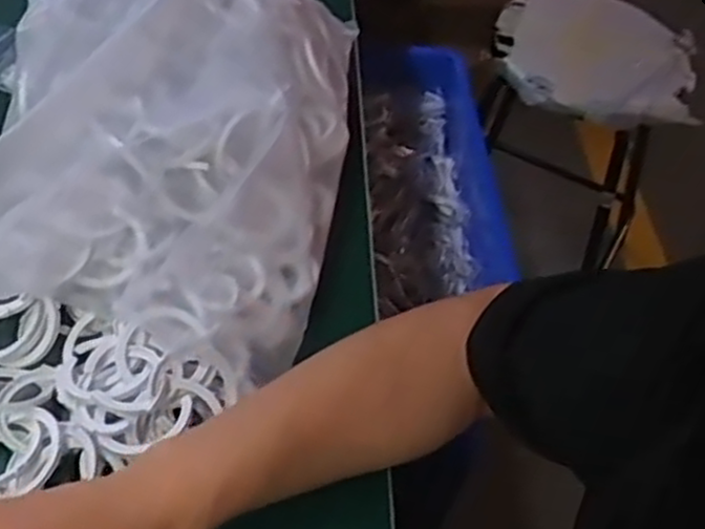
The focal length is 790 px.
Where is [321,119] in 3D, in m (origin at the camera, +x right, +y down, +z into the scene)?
(-0.022, -0.102, 0.553)

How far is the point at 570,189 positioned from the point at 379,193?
47.2 centimetres

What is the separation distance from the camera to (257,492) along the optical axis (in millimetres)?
365

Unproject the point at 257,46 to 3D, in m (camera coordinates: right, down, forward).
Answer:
(-0.065, -0.149, 0.539)

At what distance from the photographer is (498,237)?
38.13 inches

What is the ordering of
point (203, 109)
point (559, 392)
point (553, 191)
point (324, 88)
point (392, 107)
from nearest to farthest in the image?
point (559, 392) → point (203, 109) → point (324, 88) → point (392, 107) → point (553, 191)

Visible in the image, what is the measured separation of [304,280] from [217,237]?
5.9 cm

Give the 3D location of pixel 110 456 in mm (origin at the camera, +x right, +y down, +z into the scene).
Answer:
(-126, 100, 414)

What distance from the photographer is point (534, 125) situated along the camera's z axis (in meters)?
1.329

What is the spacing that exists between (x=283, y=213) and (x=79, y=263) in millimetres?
127

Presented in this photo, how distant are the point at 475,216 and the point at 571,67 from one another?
0.223m

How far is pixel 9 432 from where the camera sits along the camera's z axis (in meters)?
0.421

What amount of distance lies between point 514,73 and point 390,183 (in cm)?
22.2

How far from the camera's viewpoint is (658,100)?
0.985m

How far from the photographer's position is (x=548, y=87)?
1.003 m

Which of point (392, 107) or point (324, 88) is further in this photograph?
point (392, 107)

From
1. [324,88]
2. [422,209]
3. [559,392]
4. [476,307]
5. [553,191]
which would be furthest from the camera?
[553,191]

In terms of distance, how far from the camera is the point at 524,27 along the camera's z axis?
1.037m

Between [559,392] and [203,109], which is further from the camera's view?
[203,109]

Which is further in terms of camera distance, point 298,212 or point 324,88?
point 324,88

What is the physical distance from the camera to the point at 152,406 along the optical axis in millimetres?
416

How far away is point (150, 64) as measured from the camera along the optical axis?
52.7cm

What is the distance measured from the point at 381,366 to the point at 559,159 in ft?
3.557
